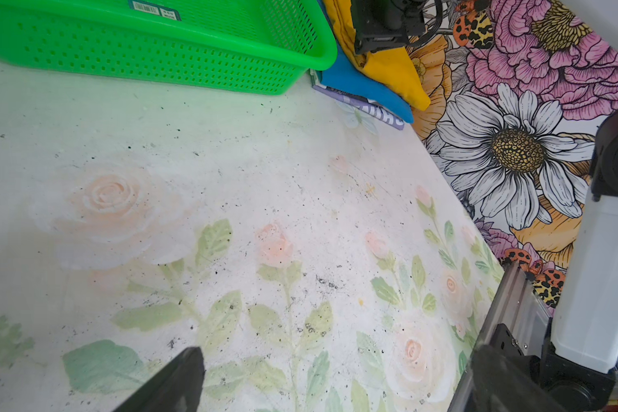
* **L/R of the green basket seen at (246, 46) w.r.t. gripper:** left
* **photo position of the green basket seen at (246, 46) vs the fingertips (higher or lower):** higher
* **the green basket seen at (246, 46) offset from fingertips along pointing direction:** 0.25m
